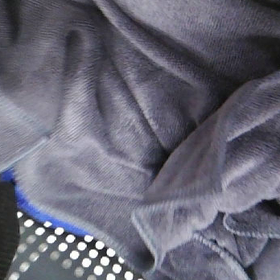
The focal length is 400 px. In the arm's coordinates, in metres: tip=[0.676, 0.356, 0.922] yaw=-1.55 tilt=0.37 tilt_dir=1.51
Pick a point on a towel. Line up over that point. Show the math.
Towel: pixel (199, 90)
Going straight down, the gripper lands at: (224, 129)
Offset right in the image ~ -0.024 m
Offset up in the image ~ 0.006 m
Image right, in the arm's axes = (cos(yaw), sin(yaw)) = (cos(-1.55), sin(-1.55)) = (0.021, -1.000)
Image up, in the arm's axes = (-sin(yaw), cos(yaw)) = (1.000, 0.021)
Move = offset right * image right + offset up * image up = -0.024 * (0.021, -1.000) + 0.006 * (1.000, 0.021) = (0.005, 0.024) m
Target = tip + move = (0.676, 0.356) + (0.005, 0.024) = (0.681, 0.380) m
Length of the move = sqrt(0.005**2 + 0.024**2) = 0.025 m
Lined up already (within 0.02 m)? 0.025 >= 0.02, so no
